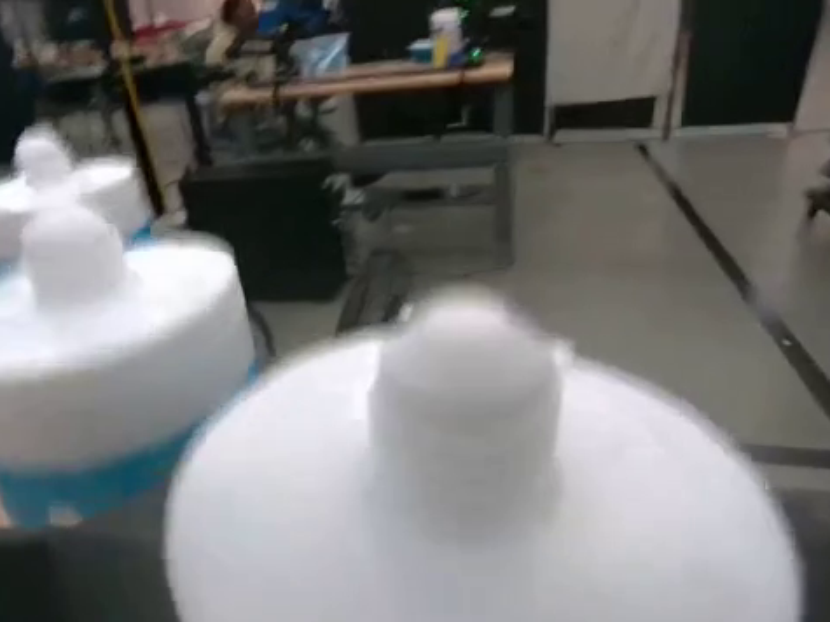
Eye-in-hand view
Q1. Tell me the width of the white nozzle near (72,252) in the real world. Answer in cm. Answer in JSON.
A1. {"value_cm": 1.5}

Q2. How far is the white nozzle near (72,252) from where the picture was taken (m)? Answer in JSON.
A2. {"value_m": 0.088}

